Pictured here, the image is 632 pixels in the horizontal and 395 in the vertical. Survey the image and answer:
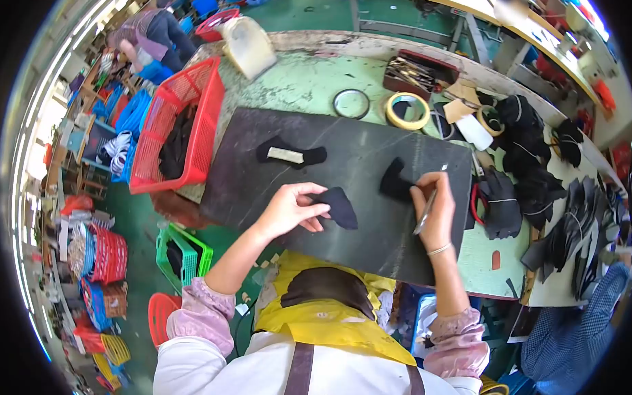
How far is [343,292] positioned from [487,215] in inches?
14.41

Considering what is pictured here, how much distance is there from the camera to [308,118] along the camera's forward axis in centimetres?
44.7

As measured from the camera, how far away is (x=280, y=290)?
459 mm

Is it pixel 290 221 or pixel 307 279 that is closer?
pixel 290 221

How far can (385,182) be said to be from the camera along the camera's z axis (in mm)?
384

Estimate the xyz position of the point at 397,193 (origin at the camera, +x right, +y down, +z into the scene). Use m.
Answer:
(0.154, -0.007, 0.376)

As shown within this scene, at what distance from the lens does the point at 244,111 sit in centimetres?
49.7

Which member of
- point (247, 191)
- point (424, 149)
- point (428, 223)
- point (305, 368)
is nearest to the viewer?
point (305, 368)

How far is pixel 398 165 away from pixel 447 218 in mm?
144

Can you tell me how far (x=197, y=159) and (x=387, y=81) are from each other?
0.490m

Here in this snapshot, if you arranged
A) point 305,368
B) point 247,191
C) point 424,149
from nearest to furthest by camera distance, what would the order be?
point 305,368, point 424,149, point 247,191

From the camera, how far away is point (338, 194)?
14.43 inches

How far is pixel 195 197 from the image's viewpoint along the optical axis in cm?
50.4

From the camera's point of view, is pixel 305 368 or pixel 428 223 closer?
pixel 305 368

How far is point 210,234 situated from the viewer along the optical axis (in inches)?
50.68

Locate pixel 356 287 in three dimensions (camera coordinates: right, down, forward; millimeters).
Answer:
(95, 218, 466)

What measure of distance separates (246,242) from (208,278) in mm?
98

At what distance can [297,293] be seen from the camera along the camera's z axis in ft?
1.452

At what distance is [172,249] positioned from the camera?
3.715 ft

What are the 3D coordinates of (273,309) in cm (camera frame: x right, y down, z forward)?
(-9.8, 25.5, 42.1)

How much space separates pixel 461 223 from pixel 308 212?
30.4 centimetres

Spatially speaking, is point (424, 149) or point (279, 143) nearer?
point (424, 149)

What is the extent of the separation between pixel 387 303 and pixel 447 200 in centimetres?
35.8
